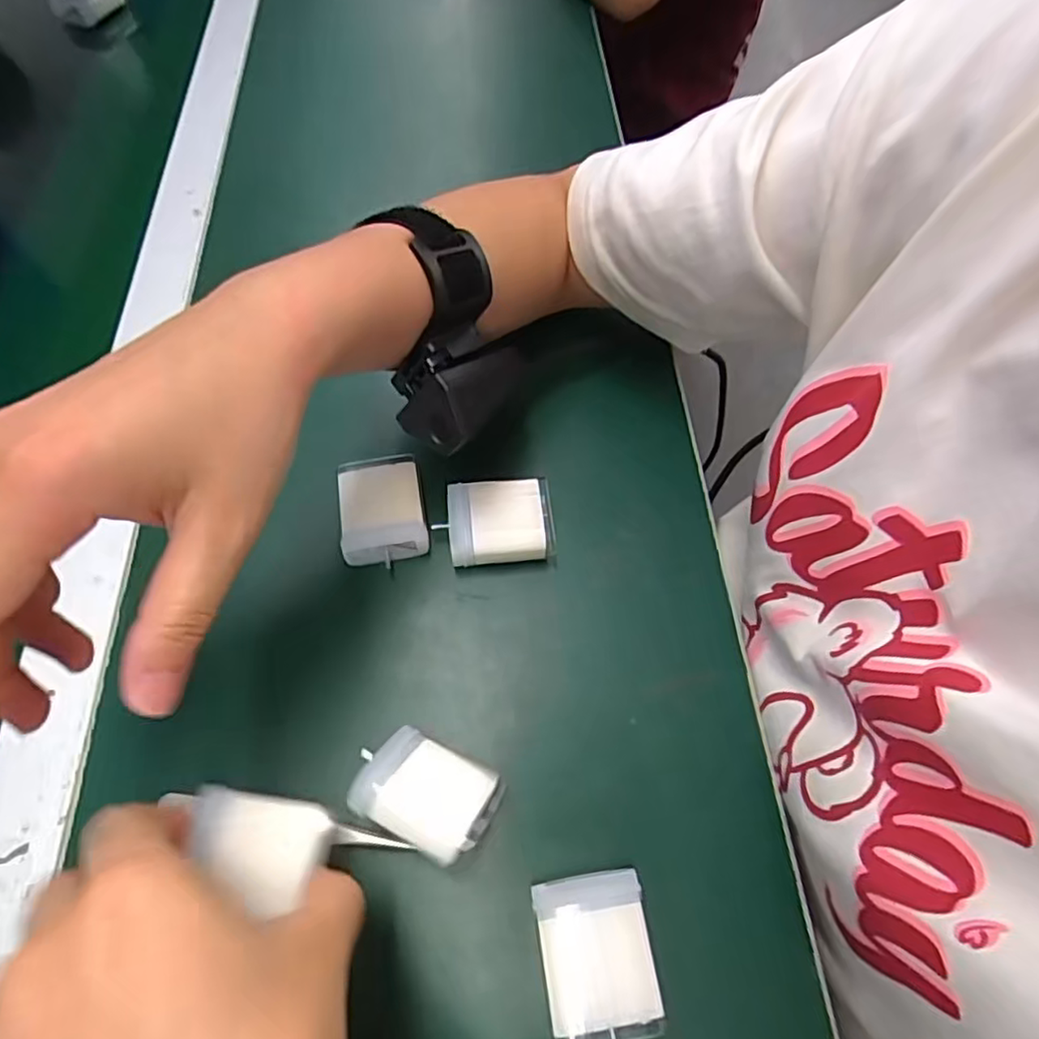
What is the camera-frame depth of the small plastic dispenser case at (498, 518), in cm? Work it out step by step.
Opposite edges: (446, 526), (550, 526)
Real span across the line of sight ~ 5.3 cm
Apparent span = 550 - 446 = 104 px
Focal length ~ 640 px
Distance from the camera = focal length * real span / apparent span = 640 * 5.3 / 104 = 32.6 cm
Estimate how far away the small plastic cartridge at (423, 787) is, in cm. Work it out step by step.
Opposite edges: (367, 761), (485, 831)
Real span across the line of sight ~ 5.5 cm
Apparent span = sqrt((485 - 367)**2 + (831 - 761)**2) = 137 px
Distance from the camera = focal length * real span / apparent span = 640 * 5.5 / 137 = 25.7 cm
